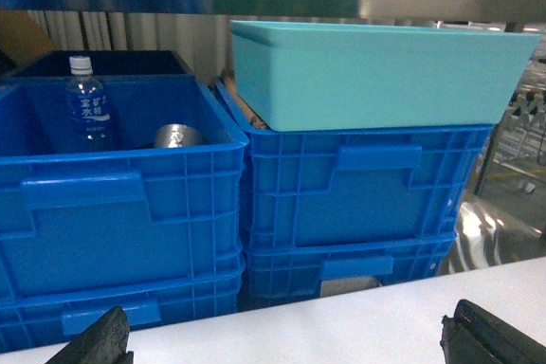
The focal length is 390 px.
How much up-down offset separates the pale turquoise box at pixel (379, 69) from the TCP's approach line in the tool frame in millimeters? A rough figure will do. Use signs: + is down.
-13
In this wrist-cam shot, is the pale turquoise box at pixel (379, 69) right of the fingers? (yes/no)
yes
Tell me whether the jaws would still fall short of the pale turquoise box at pixel (379, 69) once pushed 200 millimetres along their axis. (yes/no)
yes
